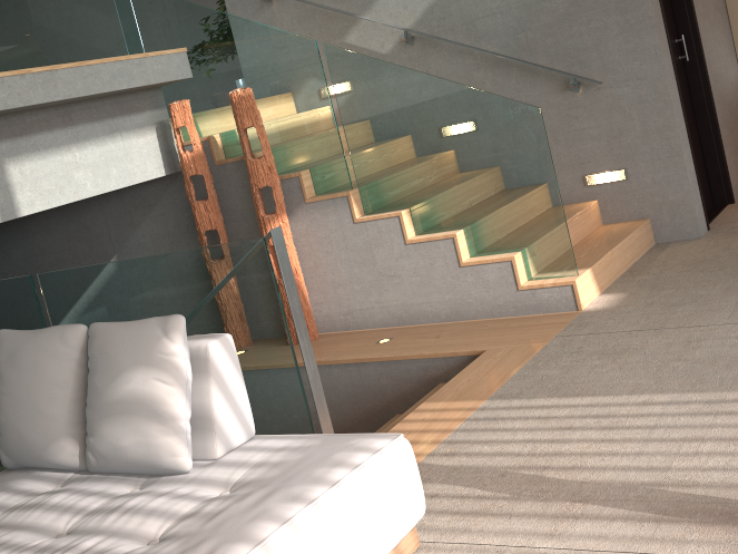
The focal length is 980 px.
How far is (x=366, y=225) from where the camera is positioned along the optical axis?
19.4 ft

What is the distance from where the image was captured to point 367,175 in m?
5.90

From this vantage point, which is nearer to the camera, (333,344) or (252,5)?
(333,344)

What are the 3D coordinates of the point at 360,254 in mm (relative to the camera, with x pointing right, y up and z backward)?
(-54, 137, -5990)

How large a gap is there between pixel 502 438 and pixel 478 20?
3685 millimetres

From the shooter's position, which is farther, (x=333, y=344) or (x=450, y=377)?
(x=333, y=344)

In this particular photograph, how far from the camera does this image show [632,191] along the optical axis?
644cm

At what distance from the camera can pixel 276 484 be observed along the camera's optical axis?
286 cm

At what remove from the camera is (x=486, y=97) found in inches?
211

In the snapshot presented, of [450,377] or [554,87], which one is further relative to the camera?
[554,87]

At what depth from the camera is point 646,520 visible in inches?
117

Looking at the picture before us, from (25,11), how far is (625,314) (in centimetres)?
370

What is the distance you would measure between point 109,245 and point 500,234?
120 inches

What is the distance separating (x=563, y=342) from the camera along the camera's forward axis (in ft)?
15.9

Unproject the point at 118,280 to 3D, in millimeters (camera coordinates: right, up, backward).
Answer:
(-1053, -12, -4162)

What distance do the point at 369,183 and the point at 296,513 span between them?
3490mm

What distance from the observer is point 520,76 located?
6614mm

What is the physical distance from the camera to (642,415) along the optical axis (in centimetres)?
373

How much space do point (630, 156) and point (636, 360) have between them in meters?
2.41

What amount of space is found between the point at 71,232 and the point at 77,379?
4104mm

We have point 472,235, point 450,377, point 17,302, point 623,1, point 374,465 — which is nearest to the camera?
point 374,465

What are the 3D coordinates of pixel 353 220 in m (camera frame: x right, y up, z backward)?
(-0.09, 0.34, -5.95)

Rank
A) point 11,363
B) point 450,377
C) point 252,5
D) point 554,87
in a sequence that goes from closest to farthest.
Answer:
point 11,363, point 450,377, point 554,87, point 252,5
